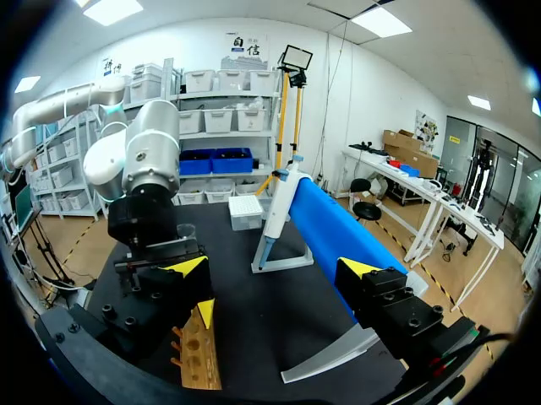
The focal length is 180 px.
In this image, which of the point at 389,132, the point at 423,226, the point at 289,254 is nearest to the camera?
the point at 289,254

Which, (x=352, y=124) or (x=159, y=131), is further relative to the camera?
(x=352, y=124)

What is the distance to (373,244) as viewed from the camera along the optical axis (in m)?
0.137

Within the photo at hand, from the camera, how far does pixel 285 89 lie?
1466 mm

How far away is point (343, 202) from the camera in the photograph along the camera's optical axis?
258.2 centimetres

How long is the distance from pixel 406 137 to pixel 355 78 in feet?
4.615

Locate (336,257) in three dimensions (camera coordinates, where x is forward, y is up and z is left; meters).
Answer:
(0.171, -0.064, -0.065)

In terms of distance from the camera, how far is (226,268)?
42.7 cm

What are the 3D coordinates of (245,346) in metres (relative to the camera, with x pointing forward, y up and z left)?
(0.242, -0.279, 0.053)

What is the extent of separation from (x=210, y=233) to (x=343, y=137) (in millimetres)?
2609

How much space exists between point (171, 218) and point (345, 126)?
111.56 inches

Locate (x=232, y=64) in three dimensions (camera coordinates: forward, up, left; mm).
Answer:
(1737, 1658, 516)

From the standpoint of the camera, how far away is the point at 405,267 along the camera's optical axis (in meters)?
1.313

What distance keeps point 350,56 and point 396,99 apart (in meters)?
1.295

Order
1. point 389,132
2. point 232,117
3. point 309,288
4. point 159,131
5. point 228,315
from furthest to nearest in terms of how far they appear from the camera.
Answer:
point 389,132, point 232,117, point 309,288, point 228,315, point 159,131

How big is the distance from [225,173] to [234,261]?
141.7cm

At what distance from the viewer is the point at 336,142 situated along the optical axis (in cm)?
255.6

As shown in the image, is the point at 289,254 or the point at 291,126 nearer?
the point at 289,254

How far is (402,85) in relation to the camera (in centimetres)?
233.2

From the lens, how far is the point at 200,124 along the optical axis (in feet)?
5.153

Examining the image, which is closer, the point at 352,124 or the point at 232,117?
the point at 232,117

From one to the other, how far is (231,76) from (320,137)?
1.555 meters

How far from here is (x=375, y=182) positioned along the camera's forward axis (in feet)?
8.103
